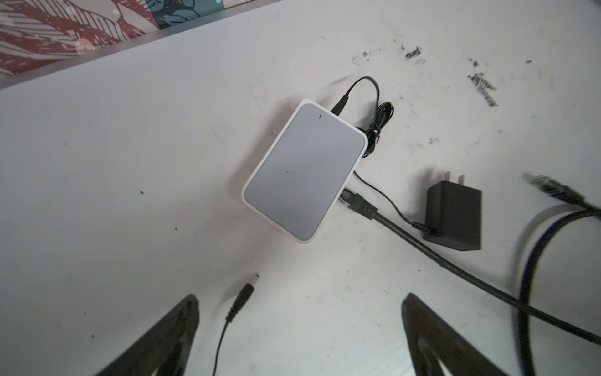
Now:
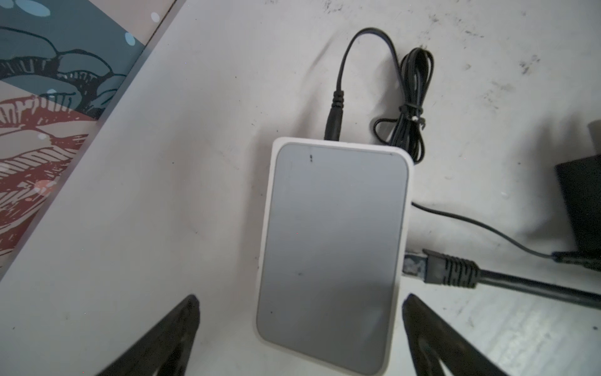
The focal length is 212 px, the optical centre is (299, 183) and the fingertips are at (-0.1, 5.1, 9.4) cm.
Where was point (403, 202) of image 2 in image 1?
[355, 159]
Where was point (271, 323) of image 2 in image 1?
[255, 193]
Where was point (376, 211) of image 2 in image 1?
[341, 157]
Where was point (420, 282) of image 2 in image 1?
[346, 206]
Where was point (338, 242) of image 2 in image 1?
[315, 165]
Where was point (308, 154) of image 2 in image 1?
[319, 113]
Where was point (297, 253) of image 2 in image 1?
[290, 161]
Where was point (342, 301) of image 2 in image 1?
[303, 197]
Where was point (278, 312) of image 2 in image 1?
[263, 188]
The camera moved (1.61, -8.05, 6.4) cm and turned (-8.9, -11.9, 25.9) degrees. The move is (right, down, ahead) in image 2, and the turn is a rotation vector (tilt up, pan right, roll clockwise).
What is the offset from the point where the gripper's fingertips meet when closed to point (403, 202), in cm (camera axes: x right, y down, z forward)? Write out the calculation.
In image 1: (355, 159)
Lens distortion: small
Corrected for the turn = (355, 159) rotated by (8.9, 11.9, -25.9) degrees = (381, 87)
Parallax in y = 87 - 202 = -115 px
Pixels from centre = 87 - 183 = -96 px
Depth = (focal length · move down - pixels from centre · move ahead) / parallax = (212 · (-8.05) - (-96) · 6.4) / (-115) = (-1706.6 - (-614.4)) / (-115) = -1092.2 / (-115) = 9.5 cm
Right of the camera = (x - centre x) · depth / focal length = (403 - 299) · 9.5 / 212 = 4.7 cm
Down from the camera = (y - centre y) · depth / focal length = (202 - 183) · 9.5 / 212 = 0.9 cm
From the fingertips = (right, down, depth) - fingertips = (4.7, 0.9, 9.5) - (-0.1, 5.1, 9.4) = (4.8, -4.2, 0.1) cm
Between the fingers? no
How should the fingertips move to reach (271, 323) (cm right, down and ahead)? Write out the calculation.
In image 1: (255, 193)
Lens distortion: small
Corrected for the turn = (255, 193) rotated by (8.9, 11.9, -25.9) degrees = (300, 169)
Parallax in y = 169 - 323 = -154 px
Pixels from centre = 169 - 183 = -14 px
Depth = (focal length · move down - pixels from centre · move ahead) / parallax = (212 · (-8.05) - (-14) · 6.4) / (-154) = (-1706.6 - (-89.6)) / (-154) = -1617 / (-154) = 10.5 cm
Right of the camera ≈ -1.4 cm
Down from the camera ≈ 6.5 cm
From the fingertips = (right, down, depth) - fingertips = (-1.4, 6.5, 10.5) - (-0.1, 5.1, 9.4) = (-1.3, 1.4, 1.1) cm
Between the fingers? maybe
